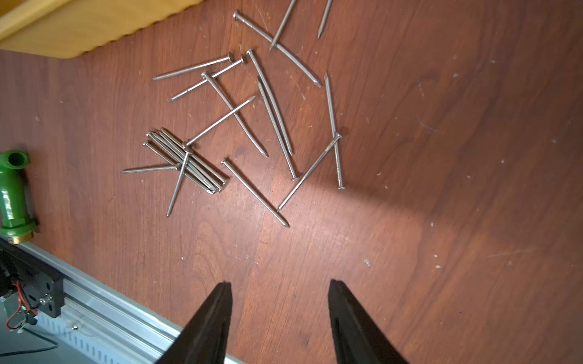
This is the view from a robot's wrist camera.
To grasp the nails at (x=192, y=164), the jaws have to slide left.
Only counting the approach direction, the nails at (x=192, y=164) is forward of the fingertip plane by 9.6 centimetres.
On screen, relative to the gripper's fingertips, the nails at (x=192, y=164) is higher.
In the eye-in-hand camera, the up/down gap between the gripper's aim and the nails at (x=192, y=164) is 2.1 centimetres up.
